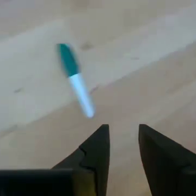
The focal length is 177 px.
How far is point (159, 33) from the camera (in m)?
0.239
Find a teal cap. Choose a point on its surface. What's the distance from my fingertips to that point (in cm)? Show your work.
Where the fingertips would meet: at (122, 130), depth: about 11.0 cm
Teal cap: at (68, 59), depth: about 21.4 cm
Ahead = object depth - fingertip depth = 21.4 - 11.0 = 10.4 cm
Right of the fingertips: about -5.5 cm
Down from the fingertips: about -6.8 cm
Total distance = sqrt(ahead^2 + right^2 + down^2) = sqrt(10.4^2 + (-5.5)^2 + (-6.8)^2) = 13.6 cm
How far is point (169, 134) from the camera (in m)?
0.240
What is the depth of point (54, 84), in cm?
21.1
